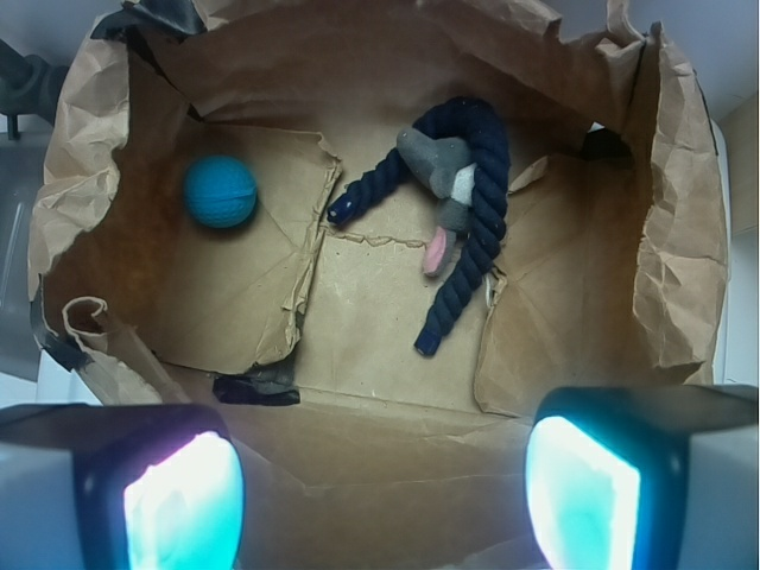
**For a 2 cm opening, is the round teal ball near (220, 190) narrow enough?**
No.

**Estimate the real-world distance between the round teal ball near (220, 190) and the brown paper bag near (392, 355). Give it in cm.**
13.1 cm.

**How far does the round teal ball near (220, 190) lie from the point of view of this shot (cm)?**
20.7 cm.

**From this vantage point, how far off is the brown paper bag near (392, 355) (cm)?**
22.6 cm.

